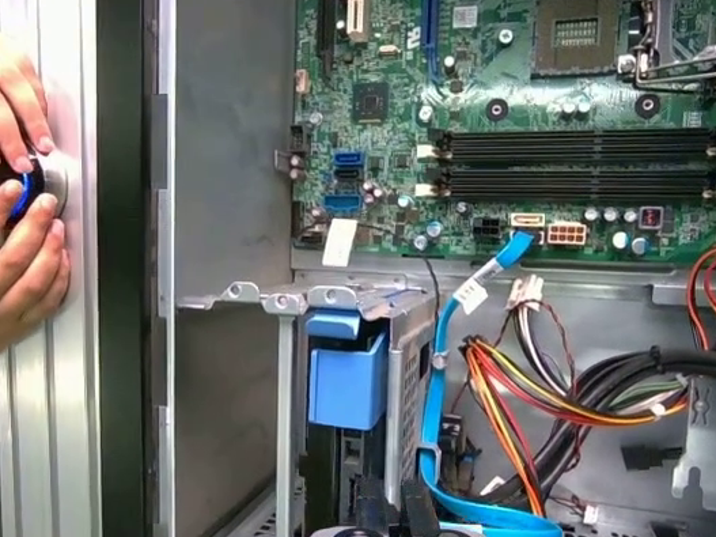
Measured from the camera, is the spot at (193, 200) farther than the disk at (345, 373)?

yes

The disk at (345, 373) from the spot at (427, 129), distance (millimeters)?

160 millimetres

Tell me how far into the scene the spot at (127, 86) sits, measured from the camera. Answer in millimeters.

182 millimetres

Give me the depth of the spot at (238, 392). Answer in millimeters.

285 millimetres

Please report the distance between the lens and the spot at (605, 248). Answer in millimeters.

284 millimetres

